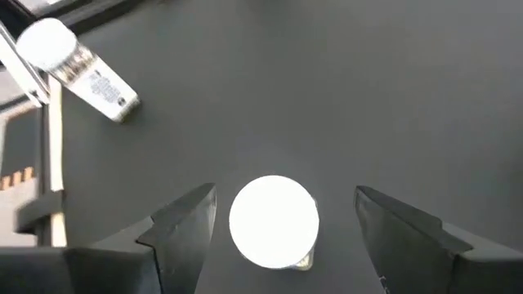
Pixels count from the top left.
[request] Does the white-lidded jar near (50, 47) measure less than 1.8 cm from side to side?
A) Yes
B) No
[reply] B
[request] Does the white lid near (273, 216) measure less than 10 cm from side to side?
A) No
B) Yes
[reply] B
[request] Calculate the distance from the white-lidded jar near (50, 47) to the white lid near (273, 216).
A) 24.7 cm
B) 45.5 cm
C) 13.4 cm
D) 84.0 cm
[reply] A
